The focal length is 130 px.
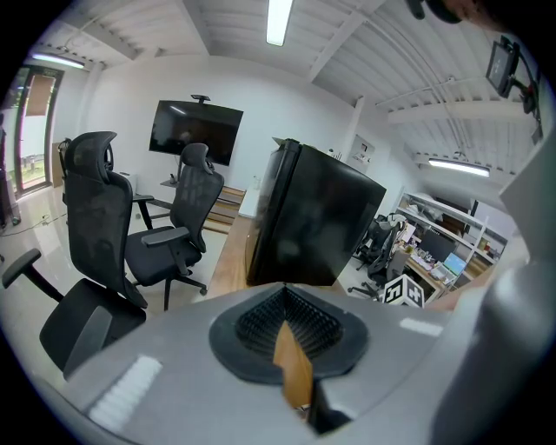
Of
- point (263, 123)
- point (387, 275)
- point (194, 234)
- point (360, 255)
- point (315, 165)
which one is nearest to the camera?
point (315, 165)

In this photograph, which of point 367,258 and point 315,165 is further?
point 367,258

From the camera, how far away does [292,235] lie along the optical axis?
0.378 metres

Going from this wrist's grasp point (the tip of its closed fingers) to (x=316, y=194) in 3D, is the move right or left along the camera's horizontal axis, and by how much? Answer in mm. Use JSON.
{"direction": "right", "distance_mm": 89}

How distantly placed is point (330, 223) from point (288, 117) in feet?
6.353

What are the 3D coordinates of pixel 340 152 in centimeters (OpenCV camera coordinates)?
(88.4, -101.3, 171.5)

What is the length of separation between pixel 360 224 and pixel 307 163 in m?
0.282

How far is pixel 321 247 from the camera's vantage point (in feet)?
1.372

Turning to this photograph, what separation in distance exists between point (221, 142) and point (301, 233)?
1556 mm

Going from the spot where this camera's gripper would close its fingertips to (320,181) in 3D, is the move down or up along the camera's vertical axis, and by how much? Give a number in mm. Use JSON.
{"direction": "up", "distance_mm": 157}

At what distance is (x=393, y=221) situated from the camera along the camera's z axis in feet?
4.012

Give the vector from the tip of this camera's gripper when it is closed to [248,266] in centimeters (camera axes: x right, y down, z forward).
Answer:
(-11.6, 10.4, 32.4)

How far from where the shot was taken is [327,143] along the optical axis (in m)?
1.813

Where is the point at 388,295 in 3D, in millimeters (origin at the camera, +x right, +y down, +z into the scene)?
(231, 158, 210)

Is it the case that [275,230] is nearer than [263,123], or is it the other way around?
[275,230]

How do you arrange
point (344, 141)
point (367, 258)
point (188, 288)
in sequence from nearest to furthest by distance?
point (188, 288) → point (344, 141) → point (367, 258)

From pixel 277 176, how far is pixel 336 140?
2.103 meters

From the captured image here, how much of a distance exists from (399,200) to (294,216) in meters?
3.419

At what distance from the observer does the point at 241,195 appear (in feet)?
6.161

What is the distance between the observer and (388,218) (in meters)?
1.292

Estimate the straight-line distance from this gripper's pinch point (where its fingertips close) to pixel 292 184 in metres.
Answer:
0.253

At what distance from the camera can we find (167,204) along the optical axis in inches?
72.60

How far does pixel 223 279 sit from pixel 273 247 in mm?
225

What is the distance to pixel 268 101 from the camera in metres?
1.481

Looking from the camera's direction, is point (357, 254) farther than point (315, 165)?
Yes

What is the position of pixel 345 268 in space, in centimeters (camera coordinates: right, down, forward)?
(114.3, 83.0, 209.7)

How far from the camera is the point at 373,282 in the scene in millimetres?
1835
